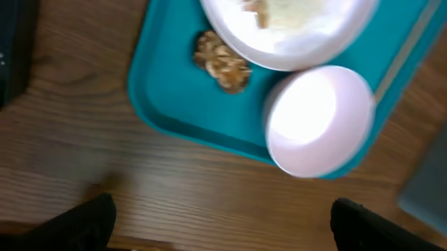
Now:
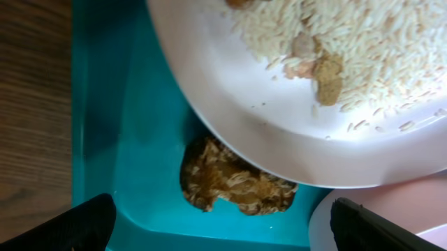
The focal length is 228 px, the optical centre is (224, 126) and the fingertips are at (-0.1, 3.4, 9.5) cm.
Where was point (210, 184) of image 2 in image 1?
[205, 53]
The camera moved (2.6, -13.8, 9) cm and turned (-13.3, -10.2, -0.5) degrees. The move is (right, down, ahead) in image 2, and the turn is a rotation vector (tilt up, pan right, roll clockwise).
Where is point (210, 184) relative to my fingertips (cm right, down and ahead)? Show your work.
Same point in image 1: (205, 53)
Lens distortion: small
With the camera's turn undone = (205, 53) rotated by (13.3, 10.2, 0.5) degrees = (247, -12)
Parallax in y = -12 − 184 = -196 px
Pixels from centre = -12 − 126 = -138 px
Depth = (focal length × move down − pixels from centre × move ahead) ÷ parallax = (228 × (-13.8) − (-138) × 9) ÷ (-196) = (-3146.4 − (-1242)) ÷ (-196) = -1904.4 ÷ (-196) = 9.7 cm
Right of the camera = (x − centre x) × depth ÷ focal length = (210 − 224) × 9.7 ÷ 228 = -0.6 cm
Down from the camera = (y − centre y) × depth ÷ focal length = (184 − 126) × 9.7 ÷ 228 = 2.5 cm
From the fingertips = (right, down, depth) − fingertips = (-0.6, 2.5, 9.7) − (-0.1, 3.4, 9.5) = (-0.5, -0.9, 0.2) cm
Between the fingers? maybe
